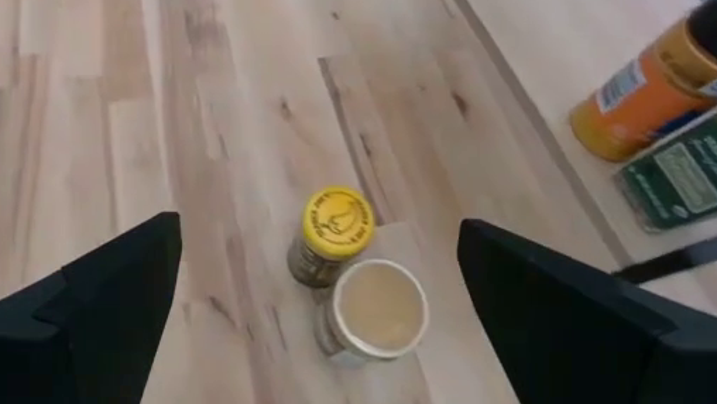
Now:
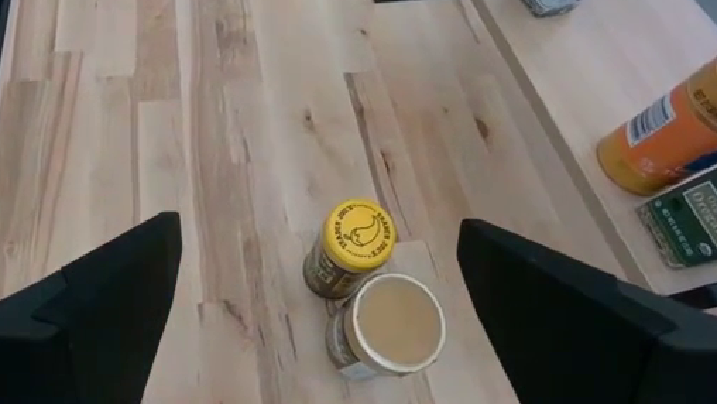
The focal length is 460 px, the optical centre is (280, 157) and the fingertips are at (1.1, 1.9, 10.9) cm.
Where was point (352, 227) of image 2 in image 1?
[329, 215]
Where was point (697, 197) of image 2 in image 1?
[669, 159]
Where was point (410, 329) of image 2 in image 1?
[392, 314]
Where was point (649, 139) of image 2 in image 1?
[620, 105]
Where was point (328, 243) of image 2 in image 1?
[306, 234]
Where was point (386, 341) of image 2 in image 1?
[369, 327]
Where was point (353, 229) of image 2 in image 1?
[330, 217]
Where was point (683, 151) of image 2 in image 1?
[654, 115]
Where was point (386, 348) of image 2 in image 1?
[369, 334]
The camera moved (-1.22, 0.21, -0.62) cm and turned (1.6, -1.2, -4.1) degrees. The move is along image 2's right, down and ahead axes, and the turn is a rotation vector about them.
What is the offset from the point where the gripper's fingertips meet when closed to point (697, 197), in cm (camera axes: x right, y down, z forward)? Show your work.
In image 1: (669, 159)
Lens distortion: small
Corrected for the turn = (669, 159) rotated by (-1.6, 1.2, 4.1) degrees = (685, 201)
Disparity in x = 685 - 697 = -12 px
Pixels from centre = 685 - 280 = 405 px
Depth = (focal length · move right - pixels from centre · move ahead) / disparity = (460 · (-1.22) - 405 · (-0.62)) / (-12) = (-561.2 - (-251.1)) / (-12) = -310.1 / (-12) = 25.8 cm
Right of the camera ≈ 23.7 cm
Down from the camera ≈ 2.2 cm
Offset = (right, down, depth) - fingertips = (23.7, 2.2, 25.8) - (1.1, 1.9, 10.9) = (22.6, 0.3, 14.9) cm
Would closing now pinch that exact spot? no
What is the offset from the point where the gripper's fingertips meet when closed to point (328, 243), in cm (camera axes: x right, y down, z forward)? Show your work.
In image 1: (306, 234)
Lens distortion: small
Corrected for the turn = (306, 234) rotated by (-1.6, 1.2, 4.1) degrees = (310, 249)
Disparity in x = 310 - 328 = -18 px
Pixels from centre = 310 - 280 = 30 px
Depth = (focal length · move right - pixels from centre · move ahead) / disparity = (460 · (-1.22) - 30 · (-0.62)) / (-18) = (-561.2 - (-18.6)) / (-18) = -542.6 / (-18) = 30.1 cm
Right of the camera = (x - centre x) · depth / focal length = (328 - 280) · 30.1 / 460 = 3.1 cm
Down from the camera = (y - centre y) · depth / focal length = (243 - 157) · 30.1 / 460 = 5.6 cm
Offset = (right, down, depth) - fingertips = (3.1, 5.6, 30.1) - (1.1, 1.9, 10.9) = (2.0, 3.7, 19.2) cm
Would closing now pinch that exact spot? no
